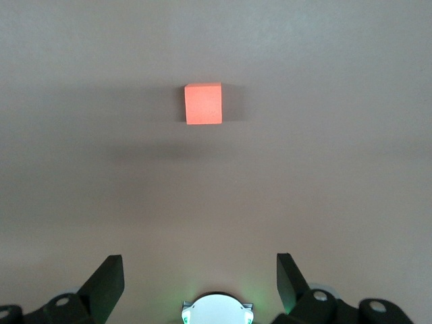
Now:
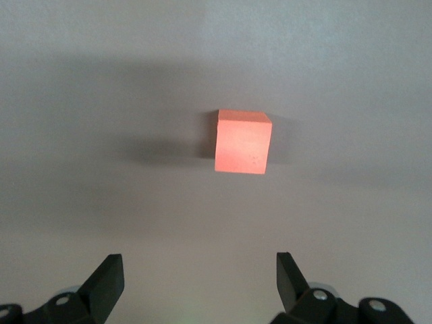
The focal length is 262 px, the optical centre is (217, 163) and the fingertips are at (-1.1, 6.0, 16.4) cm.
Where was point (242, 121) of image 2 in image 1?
[200, 86]
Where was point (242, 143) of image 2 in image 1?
[202, 102]
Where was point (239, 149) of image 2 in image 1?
[202, 107]
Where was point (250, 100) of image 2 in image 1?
[209, 75]
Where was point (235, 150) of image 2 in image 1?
[198, 108]
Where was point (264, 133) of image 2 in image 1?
[216, 93]
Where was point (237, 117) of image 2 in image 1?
[198, 85]
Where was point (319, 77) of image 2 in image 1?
[257, 53]
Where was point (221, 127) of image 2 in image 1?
[187, 92]
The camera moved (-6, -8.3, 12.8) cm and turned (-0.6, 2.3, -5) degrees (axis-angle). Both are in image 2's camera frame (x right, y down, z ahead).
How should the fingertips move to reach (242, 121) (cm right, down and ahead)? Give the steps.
Same point in image 1: (200, 86)
Lens distortion: small
With the camera's turn undone = (200, 86) rotated by (0.6, -2.3, 5) degrees = (196, 81)
Disparity in x = 196 − 242 = -46 px
Pixels from centre = 196 − 217 = -21 px
Depth = (focal length × move right − pixels from centre × move ahead) / disparity = (262 × (-6) − (-21) × 12.8) / (-46) = (-1572 − (-268.8)) / (-46) = -1303.2 / (-46) = 28.3 cm
Right of the camera = (x − centre x) × depth / focal length = (242 − 217) × 28.3 / 262 = 2.7 cm
Down from the camera = (y − centre y) × depth / focal length = (121 − 163) × 28.3 / 262 = -4.5 cm
From the fingertips = (right, down, depth) − fingertips = (2.7, -4.5, 28.3) − (-1.1, 6.0, 16.4) = (3.8, -10.5, 11.9) cm
Would closing now pinch that exact spot? no
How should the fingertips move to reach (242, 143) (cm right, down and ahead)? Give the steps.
Same point in image 1: (202, 102)
Lens distortion: small
With the camera's turn undone = (202, 102) rotated by (0.6, -2.3, 5) degrees = (197, 97)
Disparity in y = 97 − 143 = -46 px
Pixels from centre = 97 − 163 = -66 px
Depth = (focal length × move down − pixels from centre × move ahead) / disparity = (262 × (-8.3) − (-66) × 12.8) / (-46) = (-2174.6 − (-844.8)) / (-46) = -1329.8 / (-46) = 28.9 cm
Right of the camera = (x − centre x) × depth / focal length = (242 − 217) × 28.9 / 262 = 2.8 cm
Down from the camera = (y − centre y) × depth / focal length = (143 − 163) × 28.9 / 262 = -2.2 cm
From the fingertips = (right, down, depth) − fingertips = (2.8, -2.2, 28.9) − (-1.1, 6.0, 16.4) = (3.9, -8.2, 12.5) cm
Would closing now pinch that exact spot? no
